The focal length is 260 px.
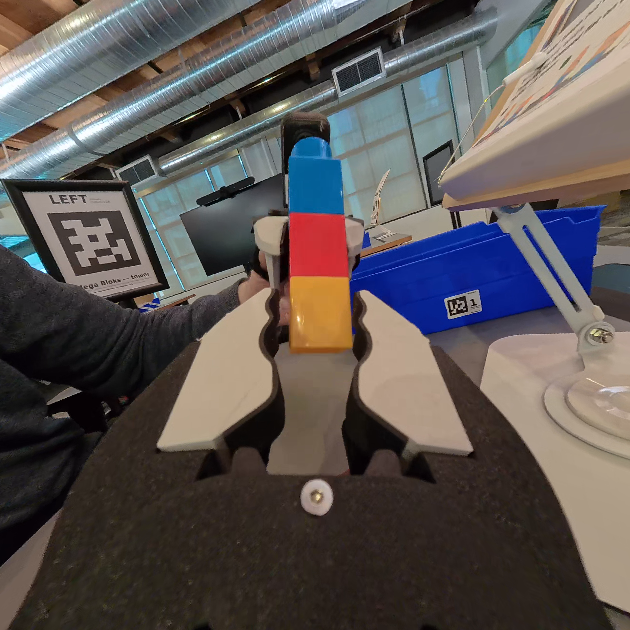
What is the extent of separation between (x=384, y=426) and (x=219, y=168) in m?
5.857

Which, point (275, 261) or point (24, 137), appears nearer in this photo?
point (275, 261)

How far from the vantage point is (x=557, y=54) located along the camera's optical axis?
0.171 meters

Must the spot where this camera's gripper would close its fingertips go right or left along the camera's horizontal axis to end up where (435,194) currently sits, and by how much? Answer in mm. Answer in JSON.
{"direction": "right", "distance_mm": 781}

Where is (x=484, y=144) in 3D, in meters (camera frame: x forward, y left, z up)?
(0.187, -0.120, 0.121)

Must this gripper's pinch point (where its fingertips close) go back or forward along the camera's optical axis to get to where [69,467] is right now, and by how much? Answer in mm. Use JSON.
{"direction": "forward", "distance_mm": 189}

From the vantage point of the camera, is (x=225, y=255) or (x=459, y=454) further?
(x=225, y=255)

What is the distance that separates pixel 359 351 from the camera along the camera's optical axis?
0.104m

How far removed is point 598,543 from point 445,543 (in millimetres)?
140

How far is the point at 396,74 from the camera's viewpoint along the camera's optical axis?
3.775 metres

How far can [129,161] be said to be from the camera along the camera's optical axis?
4.414m

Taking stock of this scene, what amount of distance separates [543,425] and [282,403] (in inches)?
7.60

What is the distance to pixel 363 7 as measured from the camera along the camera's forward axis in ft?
8.253

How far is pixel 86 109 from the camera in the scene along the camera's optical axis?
319.0 centimetres

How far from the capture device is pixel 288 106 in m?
3.875

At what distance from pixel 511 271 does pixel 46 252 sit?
916 mm

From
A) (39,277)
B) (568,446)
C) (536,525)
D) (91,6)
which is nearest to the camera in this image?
(536,525)

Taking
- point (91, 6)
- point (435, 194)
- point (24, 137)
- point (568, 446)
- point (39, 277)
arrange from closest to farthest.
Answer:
point (568, 446)
point (39, 277)
point (435, 194)
point (91, 6)
point (24, 137)

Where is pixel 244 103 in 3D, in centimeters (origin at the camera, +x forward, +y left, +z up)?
(416.1, 111.3, 332.9)

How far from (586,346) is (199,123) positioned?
5514mm

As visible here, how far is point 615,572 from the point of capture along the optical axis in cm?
10.6

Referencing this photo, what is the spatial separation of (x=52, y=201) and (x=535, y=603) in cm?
93.7

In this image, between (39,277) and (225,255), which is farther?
(225,255)

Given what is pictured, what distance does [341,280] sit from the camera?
13.7 cm

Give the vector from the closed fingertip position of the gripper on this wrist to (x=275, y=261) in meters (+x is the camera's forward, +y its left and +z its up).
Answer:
(0.042, 0.028, 0.027)

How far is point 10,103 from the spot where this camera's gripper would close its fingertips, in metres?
3.965

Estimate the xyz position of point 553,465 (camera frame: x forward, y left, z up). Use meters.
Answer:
(0.151, -0.136, -0.086)
